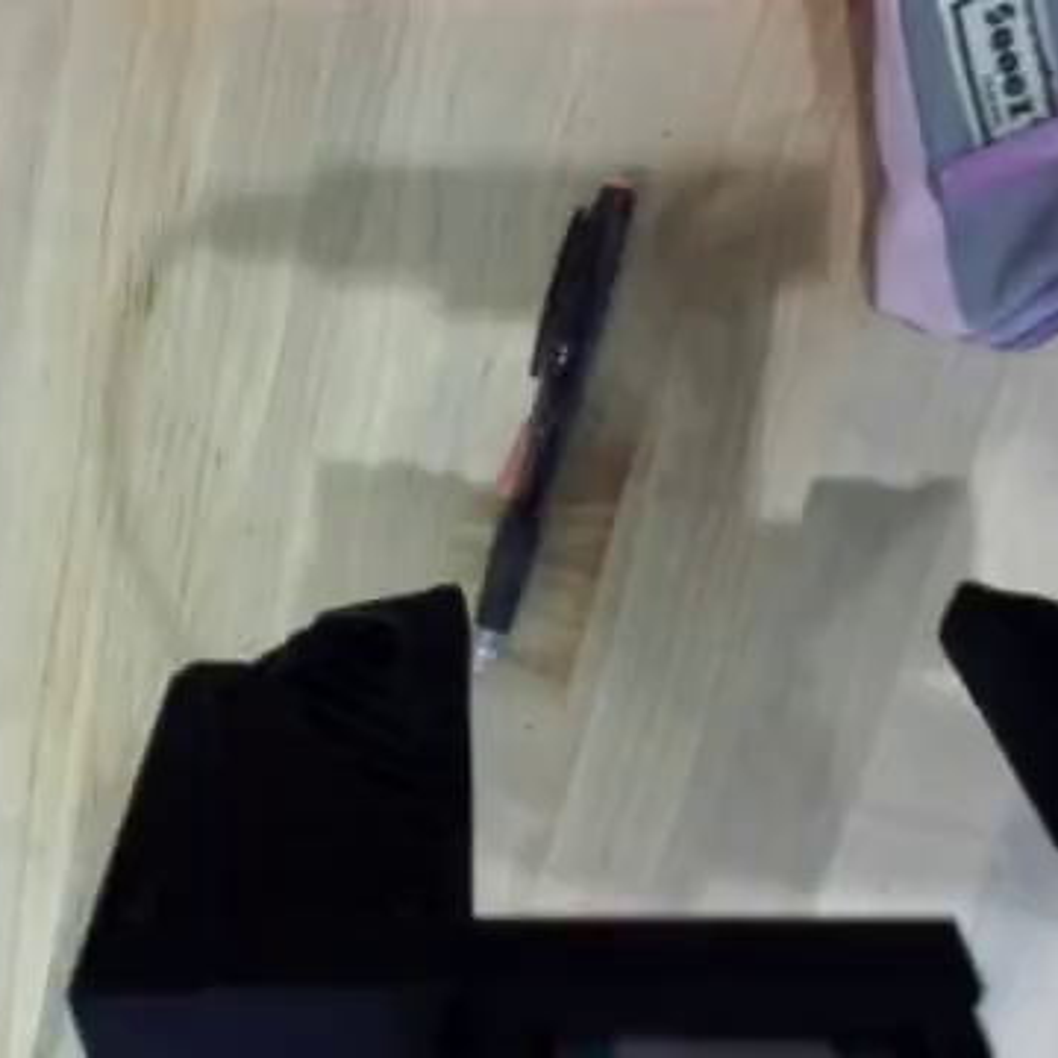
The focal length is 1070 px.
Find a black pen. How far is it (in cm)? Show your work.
Pixel: (545, 398)
Edges: (483, 652), (609, 184)
Apparent span = √((609 − 483)² + (652 − 184)²) = 485 px
True span ≈ 13.6 cm
Distance from the camera = focal length × true span ÷ apparent span = 1070 × 13.6 ÷ 485 = 30.0 cm
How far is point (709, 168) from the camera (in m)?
0.29
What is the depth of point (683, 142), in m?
0.29
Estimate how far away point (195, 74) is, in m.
0.29
